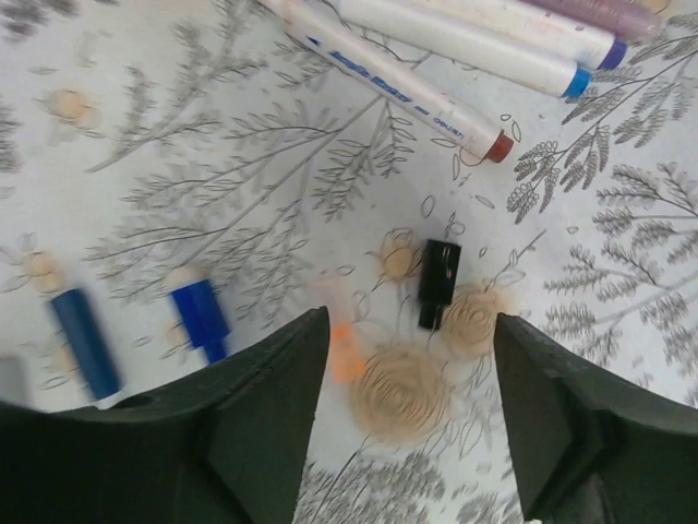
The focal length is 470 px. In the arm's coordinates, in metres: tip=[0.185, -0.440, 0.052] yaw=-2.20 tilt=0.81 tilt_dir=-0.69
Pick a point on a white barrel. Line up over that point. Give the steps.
White barrel: at (430, 30)
Going straight down, the gripper lands at: (403, 309)
Gap right in the image ≈ 0.009 m
Gap up in the image ≈ 0.100 m
Image right, in the arm's axes = (cos(yaw), sin(yaw)) = (cos(-2.20), sin(-2.20)) = (-0.589, -0.808)
Image up, in the arm's axes = (-sin(yaw), cos(yaw)) = (0.808, -0.589)
Move = gap right · image right + gap up · image up = 0.009 · (-0.589, -0.808) + 0.100 · (0.808, -0.589) = (0.075, -0.066) m
New position = tip + move = (0.185, -0.440) + (0.075, -0.066) = (0.260, -0.506) m
Length of the move = √(0.075² + (-0.066)²) = 0.100 m
Lined up before moving (within 0.02 m)? 0.100 ≥ 0.02, so no
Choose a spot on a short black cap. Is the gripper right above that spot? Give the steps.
Short black cap: at (442, 253)
Going straight down, the gripper lands at: (403, 309)
Gap right in the image ≈ 0.014 m
Gap up in the image ≈ 0.022 m
Image right, in the arm's axes = (cos(yaw), sin(yaw)) = (cos(-2.20), sin(-2.20)) = (-0.589, -0.808)
Image up, in the arm's axes = (-sin(yaw), cos(yaw)) = (0.808, -0.589)
Move = gap right · image right + gap up · image up = 0.014 · (-0.589, -0.808) + 0.022 · (0.808, -0.589) = (0.010, -0.024) m
New position = tip + move = (0.185, -0.440) + (0.010, -0.024) = (0.195, -0.464) m
Length of the move = √(0.010² + (-0.024)²) = 0.026 m
Lined up (within 0.02 m)? 0.026 ≥ 0.02, so no
